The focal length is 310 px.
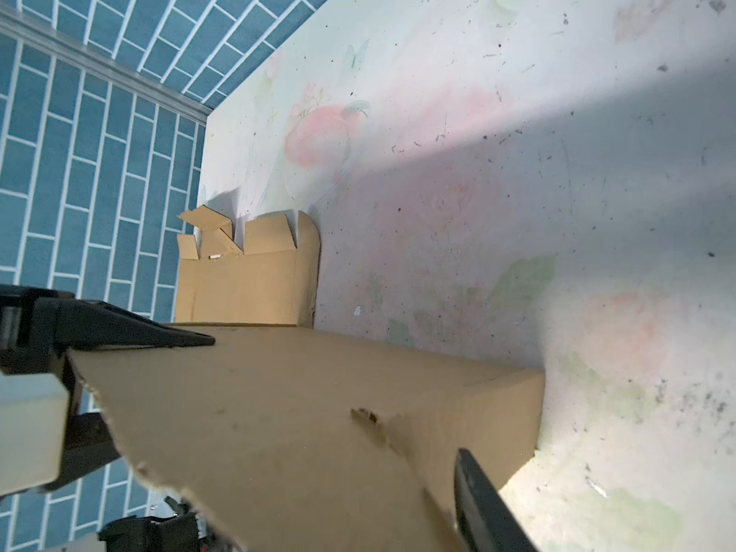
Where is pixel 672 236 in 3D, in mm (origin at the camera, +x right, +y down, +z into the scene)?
(169, -21, 163)

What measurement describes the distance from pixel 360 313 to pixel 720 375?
0.259 m

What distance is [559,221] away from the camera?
0.204m

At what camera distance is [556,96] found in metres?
0.217

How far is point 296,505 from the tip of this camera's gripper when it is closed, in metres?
0.038

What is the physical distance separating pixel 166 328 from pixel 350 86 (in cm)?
32.7

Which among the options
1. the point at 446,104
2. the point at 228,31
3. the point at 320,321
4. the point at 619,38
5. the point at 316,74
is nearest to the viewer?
the point at 619,38

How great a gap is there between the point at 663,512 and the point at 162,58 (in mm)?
924

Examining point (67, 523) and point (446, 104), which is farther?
point (67, 523)

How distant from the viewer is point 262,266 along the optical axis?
0.485 metres

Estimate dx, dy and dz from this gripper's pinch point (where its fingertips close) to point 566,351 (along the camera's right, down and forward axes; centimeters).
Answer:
(12.3, -0.9, 9.8)

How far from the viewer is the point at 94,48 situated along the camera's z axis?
2.174 ft

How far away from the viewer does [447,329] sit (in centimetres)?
25.2

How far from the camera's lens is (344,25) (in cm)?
41.8

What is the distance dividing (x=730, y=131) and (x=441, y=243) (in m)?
0.174

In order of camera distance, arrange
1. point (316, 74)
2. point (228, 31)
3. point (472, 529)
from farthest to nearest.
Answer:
1. point (228, 31)
2. point (316, 74)
3. point (472, 529)

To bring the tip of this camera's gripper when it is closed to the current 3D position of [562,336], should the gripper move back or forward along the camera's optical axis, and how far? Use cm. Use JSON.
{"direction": "forward", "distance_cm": 10.1}

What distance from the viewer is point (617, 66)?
19.4 cm

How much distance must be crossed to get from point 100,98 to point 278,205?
53.1cm

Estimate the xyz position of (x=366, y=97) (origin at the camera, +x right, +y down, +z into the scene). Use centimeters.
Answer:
(0.1, -19.1, 36.6)

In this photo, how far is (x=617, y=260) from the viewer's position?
0.179 meters

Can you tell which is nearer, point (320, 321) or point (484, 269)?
point (484, 269)

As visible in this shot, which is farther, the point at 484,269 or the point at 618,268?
the point at 484,269

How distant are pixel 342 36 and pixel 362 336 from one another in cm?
36.2

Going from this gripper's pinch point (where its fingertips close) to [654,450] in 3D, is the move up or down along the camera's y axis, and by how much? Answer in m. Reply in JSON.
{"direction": "down", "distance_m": 0.033}

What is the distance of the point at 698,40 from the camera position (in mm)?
168

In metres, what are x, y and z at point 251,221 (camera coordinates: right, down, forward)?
(-0.180, -0.079, 0.505)
